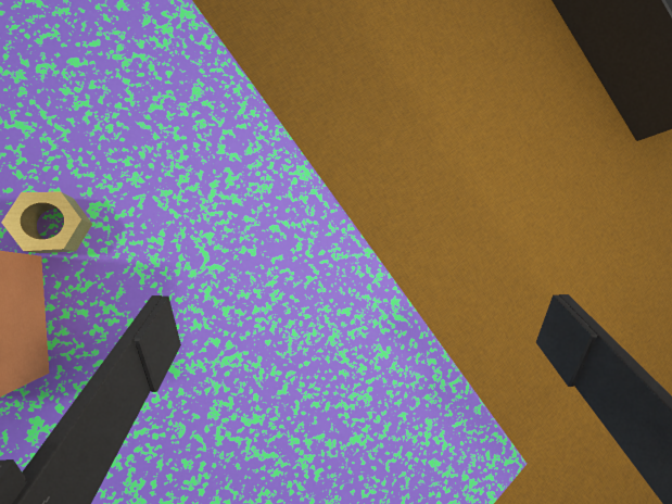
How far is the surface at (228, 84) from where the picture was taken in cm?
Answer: 20.0 cm
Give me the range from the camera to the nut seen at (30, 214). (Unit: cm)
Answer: 16.5 cm
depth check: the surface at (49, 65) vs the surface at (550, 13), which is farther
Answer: the surface at (550, 13)
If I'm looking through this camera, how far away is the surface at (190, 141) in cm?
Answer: 19.3 cm
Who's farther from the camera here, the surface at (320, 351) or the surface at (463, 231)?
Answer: the surface at (463, 231)
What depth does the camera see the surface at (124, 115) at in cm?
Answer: 18.5 cm
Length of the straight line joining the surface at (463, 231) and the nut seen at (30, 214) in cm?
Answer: 97.6 cm
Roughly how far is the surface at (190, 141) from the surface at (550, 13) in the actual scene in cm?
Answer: 141.6 cm
